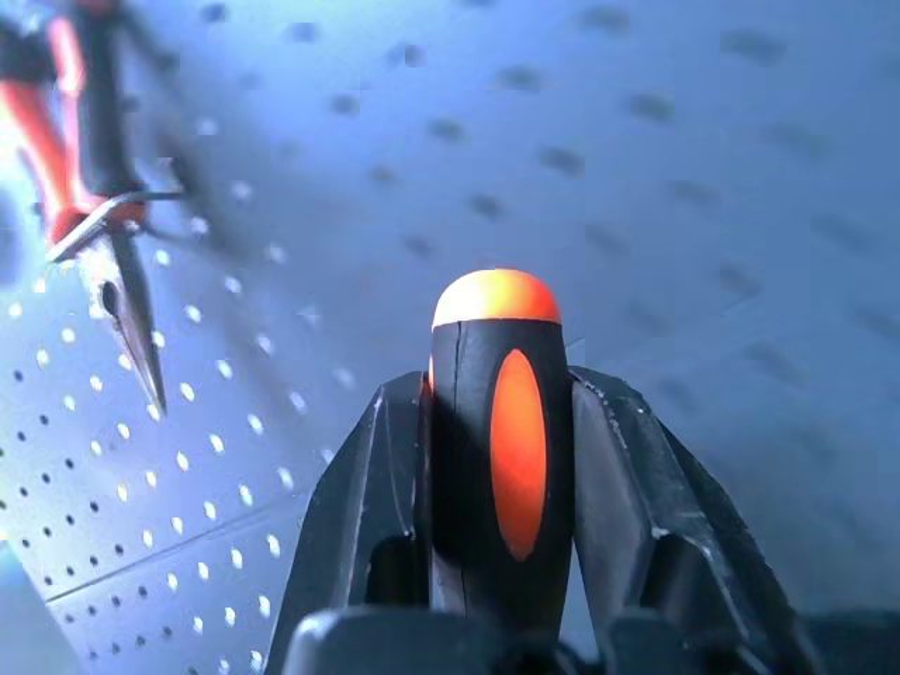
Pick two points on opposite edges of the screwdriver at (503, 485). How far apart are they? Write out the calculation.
True size ≈ 5.4 cm
Edge pixels: (497, 270), (507, 625)
Apparent size = √((507 - 497)² + (625 - 270)²) = 355 px
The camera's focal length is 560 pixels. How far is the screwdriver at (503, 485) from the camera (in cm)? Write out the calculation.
Depth = focal length × true size / apparent size = 560 × 5.4 / 355 = 8.5 cm
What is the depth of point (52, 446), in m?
0.255
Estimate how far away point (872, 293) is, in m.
0.121
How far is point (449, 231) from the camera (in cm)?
15.4
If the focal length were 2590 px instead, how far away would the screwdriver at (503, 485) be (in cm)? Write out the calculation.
Depth = focal length × true size / apparent size = 2590 × 5.4 / 355 = 39.4 cm
